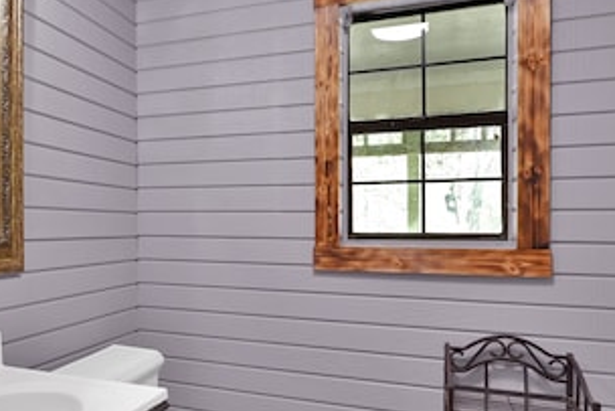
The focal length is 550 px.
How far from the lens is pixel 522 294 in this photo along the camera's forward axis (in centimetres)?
204

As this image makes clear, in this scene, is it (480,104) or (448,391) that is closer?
(448,391)

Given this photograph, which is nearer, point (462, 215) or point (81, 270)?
point (81, 270)

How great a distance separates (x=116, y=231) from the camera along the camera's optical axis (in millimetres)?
2196

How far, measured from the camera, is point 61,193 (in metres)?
1.85

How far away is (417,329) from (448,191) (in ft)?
1.98

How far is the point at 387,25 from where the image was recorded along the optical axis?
230 cm

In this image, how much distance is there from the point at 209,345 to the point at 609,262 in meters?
1.48

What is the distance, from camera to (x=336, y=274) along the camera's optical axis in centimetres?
218

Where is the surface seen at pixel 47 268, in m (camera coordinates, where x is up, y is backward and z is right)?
(-0.22, -1.77, -0.90)

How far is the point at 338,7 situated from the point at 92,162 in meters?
1.12

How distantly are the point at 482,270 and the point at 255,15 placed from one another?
131 cm

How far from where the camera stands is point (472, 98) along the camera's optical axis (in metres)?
2.28

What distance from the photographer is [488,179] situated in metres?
2.17

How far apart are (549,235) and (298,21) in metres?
1.21

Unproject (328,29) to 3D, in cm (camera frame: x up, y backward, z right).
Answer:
(67, -218, 6)

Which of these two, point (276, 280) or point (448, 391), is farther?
point (276, 280)

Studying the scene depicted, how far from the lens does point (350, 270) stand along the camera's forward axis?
2146mm

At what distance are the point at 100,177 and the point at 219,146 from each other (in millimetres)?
509

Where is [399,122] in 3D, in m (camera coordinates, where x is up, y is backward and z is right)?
(0.31, -2.22, 0.33)

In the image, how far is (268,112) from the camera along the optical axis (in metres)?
2.25
